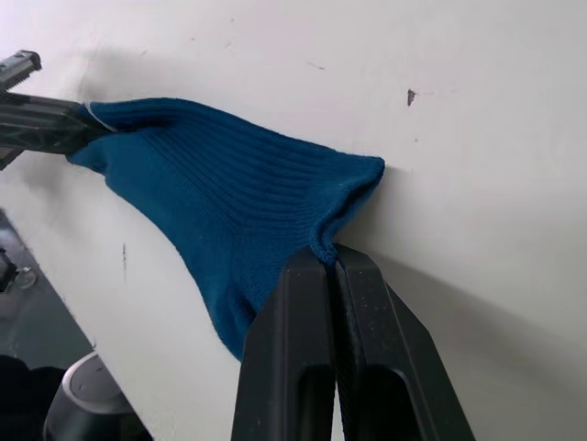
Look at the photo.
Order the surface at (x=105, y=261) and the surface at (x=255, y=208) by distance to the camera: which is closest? the surface at (x=255, y=208)
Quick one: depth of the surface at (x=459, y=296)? 0.099 m
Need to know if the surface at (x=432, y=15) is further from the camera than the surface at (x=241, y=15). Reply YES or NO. NO
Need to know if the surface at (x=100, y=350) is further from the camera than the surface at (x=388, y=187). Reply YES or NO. YES
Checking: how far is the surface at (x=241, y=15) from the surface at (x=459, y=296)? 0.177 m
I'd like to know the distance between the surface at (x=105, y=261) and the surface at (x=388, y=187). 0.146 m
